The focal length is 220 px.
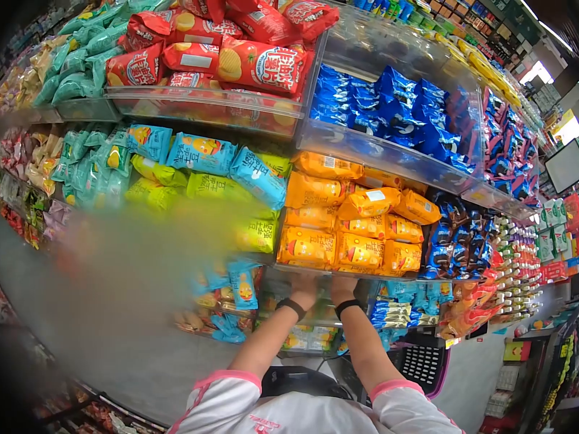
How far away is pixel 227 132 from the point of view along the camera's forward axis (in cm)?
36.2

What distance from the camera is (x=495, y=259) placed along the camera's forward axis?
49.1 centimetres

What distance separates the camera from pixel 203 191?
0.325 metres

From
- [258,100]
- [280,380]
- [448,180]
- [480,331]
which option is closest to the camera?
[258,100]

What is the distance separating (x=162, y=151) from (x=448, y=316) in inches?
35.35

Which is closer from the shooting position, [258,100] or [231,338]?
[258,100]

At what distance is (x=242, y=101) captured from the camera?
229 mm

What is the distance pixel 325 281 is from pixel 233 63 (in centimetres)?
63.5

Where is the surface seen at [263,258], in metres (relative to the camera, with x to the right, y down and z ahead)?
(-0.060, 0.095, 0.507)

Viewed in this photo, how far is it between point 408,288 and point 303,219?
1.325 feet

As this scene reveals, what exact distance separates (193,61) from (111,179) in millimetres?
262

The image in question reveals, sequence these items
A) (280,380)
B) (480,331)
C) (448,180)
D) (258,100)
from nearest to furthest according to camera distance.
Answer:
(258,100)
(448,180)
(280,380)
(480,331)

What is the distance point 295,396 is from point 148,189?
404 mm

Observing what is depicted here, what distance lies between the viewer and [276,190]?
1.092 feet

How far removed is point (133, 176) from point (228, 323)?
0.483m

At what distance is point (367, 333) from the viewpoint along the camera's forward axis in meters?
0.370

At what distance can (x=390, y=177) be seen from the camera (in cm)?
36.0

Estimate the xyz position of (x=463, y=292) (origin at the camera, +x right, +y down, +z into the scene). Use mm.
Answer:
(565, 259, 537)

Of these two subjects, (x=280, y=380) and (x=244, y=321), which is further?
(x=244, y=321)

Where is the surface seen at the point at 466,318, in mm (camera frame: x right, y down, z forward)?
(534, 323, 471)

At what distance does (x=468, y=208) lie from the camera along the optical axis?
1.254ft

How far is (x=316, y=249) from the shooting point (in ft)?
1.200

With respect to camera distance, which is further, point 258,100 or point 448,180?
point 448,180
